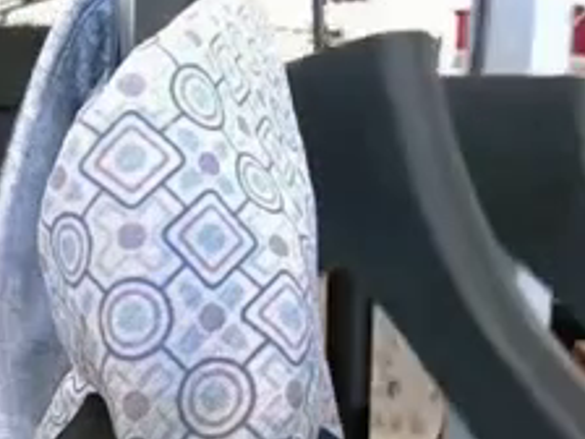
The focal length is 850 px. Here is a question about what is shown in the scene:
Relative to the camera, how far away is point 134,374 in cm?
8.4

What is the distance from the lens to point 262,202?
0.091 meters

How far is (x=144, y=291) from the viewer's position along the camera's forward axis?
0.086 meters

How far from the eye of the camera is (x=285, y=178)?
9.6 centimetres

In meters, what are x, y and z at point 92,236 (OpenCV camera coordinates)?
(-0.021, 0.002, 0.087)

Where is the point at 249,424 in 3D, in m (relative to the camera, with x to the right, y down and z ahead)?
(-0.004, 0.020, 0.083)

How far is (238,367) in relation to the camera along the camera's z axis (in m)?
0.085

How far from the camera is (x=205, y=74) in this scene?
93 millimetres

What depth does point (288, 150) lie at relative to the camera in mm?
99

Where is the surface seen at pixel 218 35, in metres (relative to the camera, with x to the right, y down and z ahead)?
(-0.009, -0.020, 0.096)

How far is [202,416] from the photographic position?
83mm

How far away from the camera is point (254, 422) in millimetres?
83
